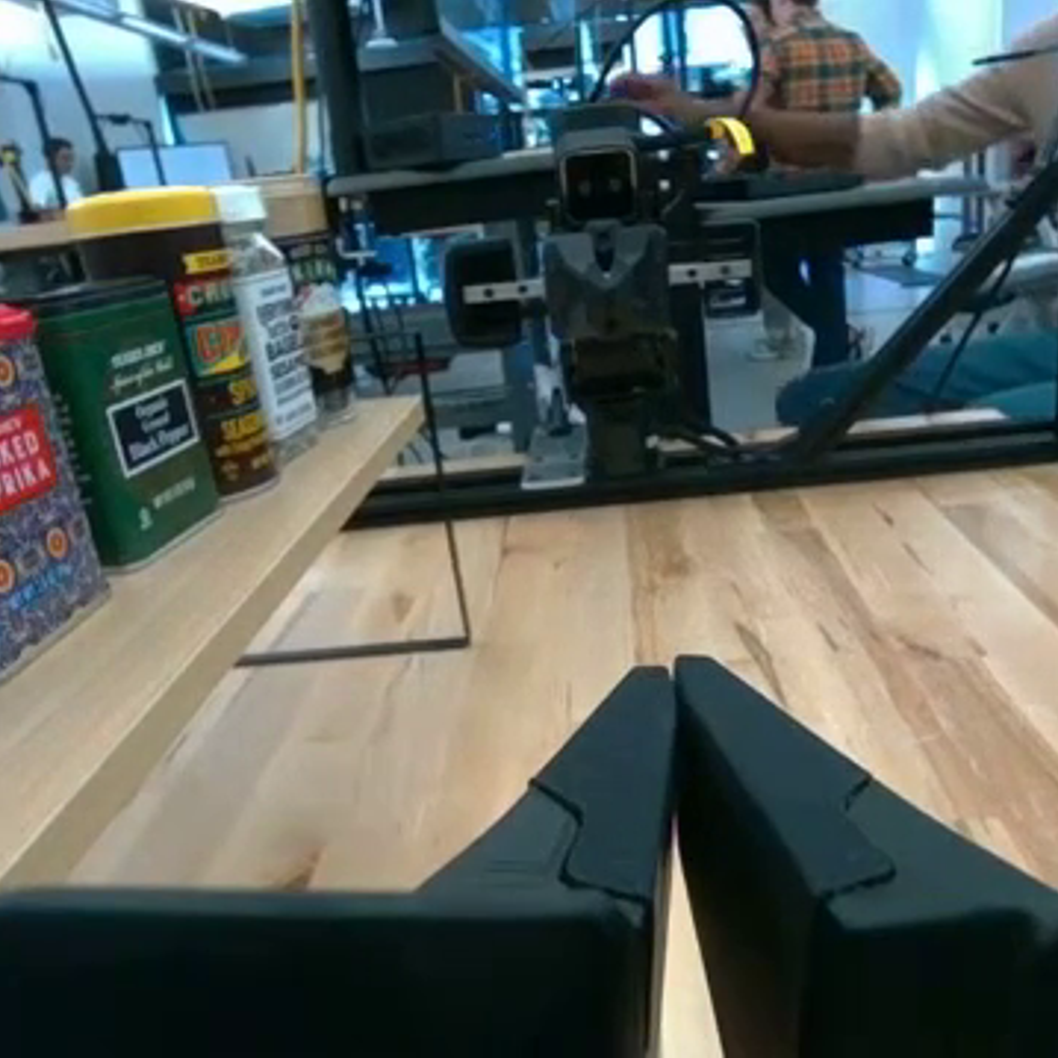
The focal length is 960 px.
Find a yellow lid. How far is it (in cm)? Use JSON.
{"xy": [145, 207], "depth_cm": 32.6}
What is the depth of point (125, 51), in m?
4.41
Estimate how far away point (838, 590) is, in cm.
54.0
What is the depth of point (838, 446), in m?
0.84
